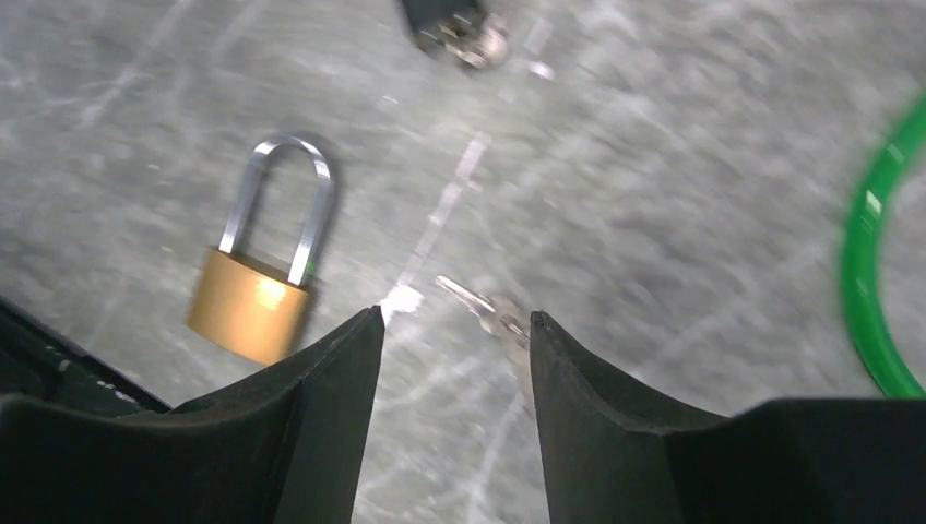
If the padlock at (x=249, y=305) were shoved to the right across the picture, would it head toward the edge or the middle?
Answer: The middle.
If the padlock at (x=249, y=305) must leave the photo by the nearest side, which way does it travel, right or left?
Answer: Left.
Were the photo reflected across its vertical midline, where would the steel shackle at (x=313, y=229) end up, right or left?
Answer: Right.
